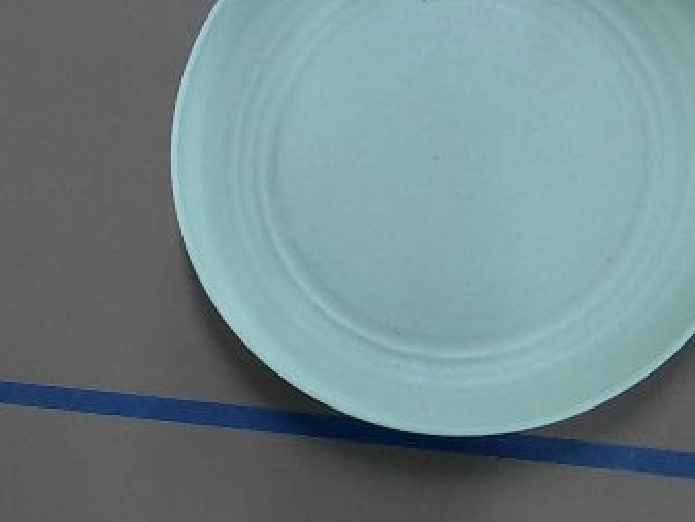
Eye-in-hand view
- straight-line distance the surface at (555, 271) to the surface at (1, 376): 0.25 metres
- the surface at (95, 271) depth (from camera): 0.42 metres
- measured depth of the surface at (1, 376): 0.42 metres
